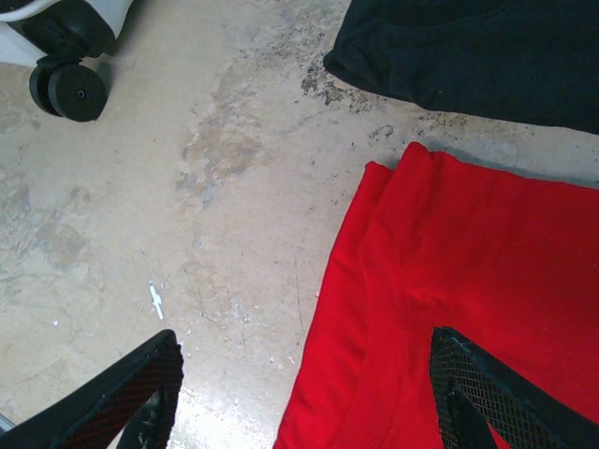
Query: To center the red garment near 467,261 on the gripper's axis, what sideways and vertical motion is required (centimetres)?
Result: 10.9 cm to the right / 6.3 cm down.
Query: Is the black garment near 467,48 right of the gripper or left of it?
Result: Right.
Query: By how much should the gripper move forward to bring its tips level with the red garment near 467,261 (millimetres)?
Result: 136 mm.
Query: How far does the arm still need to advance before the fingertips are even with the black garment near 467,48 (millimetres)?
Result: 246 mm.
